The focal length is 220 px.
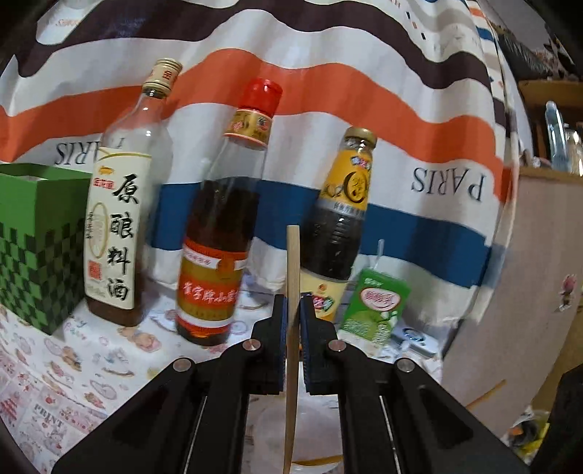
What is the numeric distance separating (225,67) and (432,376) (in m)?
0.491

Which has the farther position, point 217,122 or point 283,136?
point 283,136

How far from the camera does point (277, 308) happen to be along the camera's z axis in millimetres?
104

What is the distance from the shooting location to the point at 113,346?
13.8 cm

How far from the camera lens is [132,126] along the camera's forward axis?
0.134m

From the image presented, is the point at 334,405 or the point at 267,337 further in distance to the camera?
the point at 334,405

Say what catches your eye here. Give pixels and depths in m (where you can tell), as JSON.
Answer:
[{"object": "striped cloth backdrop", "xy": [328, 91], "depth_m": 0.185}, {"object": "pale wooden chopstick", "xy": [292, 262], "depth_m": 0.115}, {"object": "green drink carton", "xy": [375, 306], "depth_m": 0.244}, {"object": "green checkered box", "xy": [36, 237]}]

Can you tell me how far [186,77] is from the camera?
0.168m

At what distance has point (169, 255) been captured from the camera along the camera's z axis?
7.83 inches

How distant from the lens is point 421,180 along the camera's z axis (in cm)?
26.0

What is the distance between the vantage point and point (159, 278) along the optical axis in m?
0.205

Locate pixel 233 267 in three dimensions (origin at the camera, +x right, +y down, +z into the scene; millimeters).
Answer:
(-48, 20, 186)

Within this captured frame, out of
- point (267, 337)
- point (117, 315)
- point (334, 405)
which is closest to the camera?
point (267, 337)

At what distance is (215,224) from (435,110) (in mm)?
327

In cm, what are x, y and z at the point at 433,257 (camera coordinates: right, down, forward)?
(17.0, 1.7, 22.6)

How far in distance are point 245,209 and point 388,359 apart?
26.1cm

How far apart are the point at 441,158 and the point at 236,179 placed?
0.840 feet

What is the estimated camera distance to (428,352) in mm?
264
